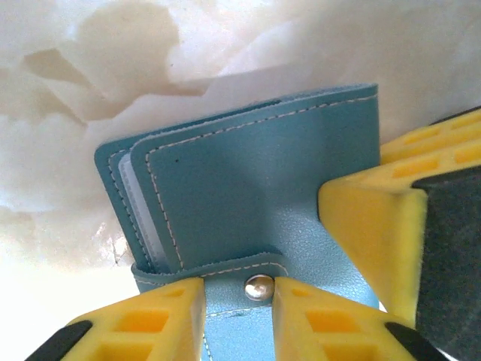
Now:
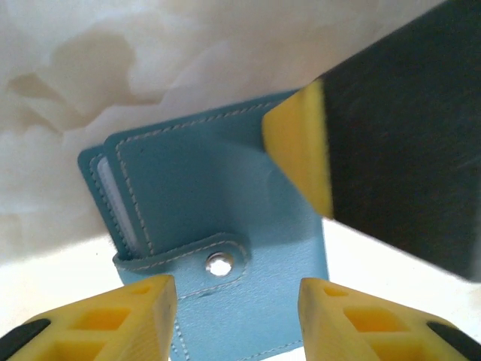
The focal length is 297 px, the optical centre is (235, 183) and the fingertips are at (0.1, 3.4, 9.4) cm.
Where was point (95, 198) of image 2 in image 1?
[112, 199]
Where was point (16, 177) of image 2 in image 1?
[31, 171]
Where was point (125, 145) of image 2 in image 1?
[156, 154]
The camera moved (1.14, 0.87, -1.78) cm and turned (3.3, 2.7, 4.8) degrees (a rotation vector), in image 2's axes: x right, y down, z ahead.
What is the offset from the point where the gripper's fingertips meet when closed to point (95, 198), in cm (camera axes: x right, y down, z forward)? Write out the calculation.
Same point in image 1: (112, 199)
Lens distortion: small
With the camera's turn undone = (112, 199) rotated by (-3.3, -2.7, -4.8) degrees = (97, 228)
Shift in y = 228 - 198 = 30 px
Pixels from centre = 228 - 183 = 45 px
Depth = (focal length · move down - pixels from centre · move ahead) / shift = (297 · 0.87 - 45 · (-1.78)) / 30 = (258.39 - (-80.1)) / 30 = 338.49 / 30 = 11.3 cm
Right of the camera = (x - centre x) · depth / focal length = (95 - 235) · 11.3 / 297 = -5.3 cm
Down from the camera = (y - centre y) · depth / focal length = (198 - 183) · 11.3 / 297 = 0.6 cm
From the fingertips = (right, down, depth) - fingertips = (-5.3, 0.6, 11.3) - (0.1, 3.4, 9.4) = (-5.4, -2.8, 1.9) cm
Between the fingers? no
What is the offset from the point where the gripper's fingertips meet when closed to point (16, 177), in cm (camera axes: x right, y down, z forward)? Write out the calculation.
Same point in image 1: (31, 171)
Lens distortion: small
With the camera's turn undone = (31, 171) rotated by (-3.3, -2.7, -4.8) degrees = (10, 206)
Shift in y = 206 - 177 = 29 px
Pixels from centre = 206 - 183 = 23 px
Depth = (focal length · move down - pixels from centre · move ahead) / shift = (297 · 0.87 - 23 · (-1.78)) / 29 = (258.39 - (-40.94)) / 29 = 299.33 / 29 = 10.3 cm
Right of the camera = (x - centre x) · depth / focal length = (16 - 235) · 10.3 / 297 = -7.6 cm
Down from the camera = (y - centre y) · depth / focal length = (177 - 183) · 10.3 / 297 = -0.2 cm
From the fingertips = (right, down, depth) - fingertips = (-7.6, -0.2, 10.3) - (0.1, 3.4, 9.4) = (-7.7, -3.6, 0.9) cm
Between the fingers? no
